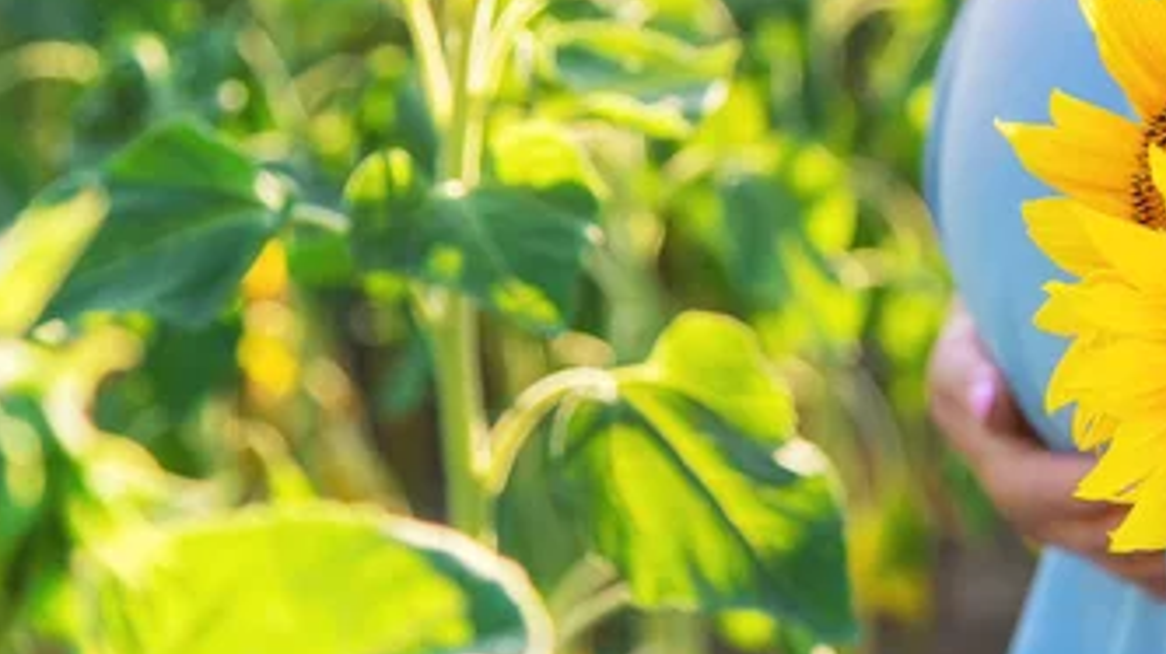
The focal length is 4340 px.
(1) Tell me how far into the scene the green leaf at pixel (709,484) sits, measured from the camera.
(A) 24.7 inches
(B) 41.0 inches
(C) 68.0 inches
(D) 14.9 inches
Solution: (C) 68.0 inches
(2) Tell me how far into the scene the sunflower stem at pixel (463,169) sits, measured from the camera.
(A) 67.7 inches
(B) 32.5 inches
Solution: (A) 67.7 inches
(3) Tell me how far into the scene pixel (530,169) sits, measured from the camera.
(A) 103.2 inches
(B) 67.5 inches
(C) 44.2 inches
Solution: (B) 67.5 inches
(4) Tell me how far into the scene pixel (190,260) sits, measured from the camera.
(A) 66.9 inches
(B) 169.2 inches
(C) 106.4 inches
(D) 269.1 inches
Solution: (A) 66.9 inches
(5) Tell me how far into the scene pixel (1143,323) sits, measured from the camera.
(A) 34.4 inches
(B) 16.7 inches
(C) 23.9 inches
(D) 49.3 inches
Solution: (D) 49.3 inches
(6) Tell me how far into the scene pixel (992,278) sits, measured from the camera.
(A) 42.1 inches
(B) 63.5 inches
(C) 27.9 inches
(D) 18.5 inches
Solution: (B) 63.5 inches
